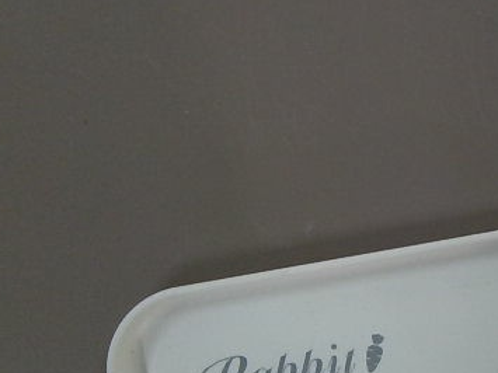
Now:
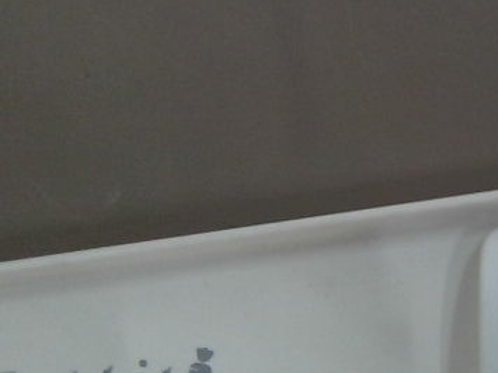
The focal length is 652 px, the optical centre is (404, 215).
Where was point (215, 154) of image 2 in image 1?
[381, 195]
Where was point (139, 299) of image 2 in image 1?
[330, 300]
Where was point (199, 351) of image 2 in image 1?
[374, 336]
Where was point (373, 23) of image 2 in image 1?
[492, 96]
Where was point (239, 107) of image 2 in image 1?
[397, 160]
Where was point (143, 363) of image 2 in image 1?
[334, 347]
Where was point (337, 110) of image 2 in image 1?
[467, 160]
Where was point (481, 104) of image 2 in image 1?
out of view
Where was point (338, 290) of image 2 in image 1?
[472, 290]
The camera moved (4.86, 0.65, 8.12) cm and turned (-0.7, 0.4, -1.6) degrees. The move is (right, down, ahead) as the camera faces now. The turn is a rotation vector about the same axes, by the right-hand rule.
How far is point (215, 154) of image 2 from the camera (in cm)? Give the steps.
Same point in image 1: (381, 195)
Lens distortion: small
With the camera's turn undone = (381, 195) rotated by (0.7, -0.4, 1.6) degrees = (377, 186)
Disparity in x = 377 - 215 = 162 px
Pixels from centre = 377 - 404 = -27 px
Depth = (focal length × move right - pixels from centre × move ahead) / disparity = (652 × 4.86 - (-27) × 8.12) / 162 = (3168.72 - (-219.24)) / 162 = 3387.96 / 162 = 20.9 cm
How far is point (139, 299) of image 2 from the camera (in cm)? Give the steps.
Same point in image 1: (330, 300)
Lens distortion: small
With the camera's turn undone = (330, 300) rotated by (0.7, -0.4, 1.6) degrees = (323, 290)
Disparity in x = 323 - 139 = 184 px
Pixels from centre = 323 - 404 = -81 px
Depth = (focal length × move right - pixels from centre × move ahead) / disparity = (652 × 4.86 - (-81) × 8.12) / 184 = (3168.72 - (-657.72)) / 184 = 3826.44 / 184 = 20.8 cm
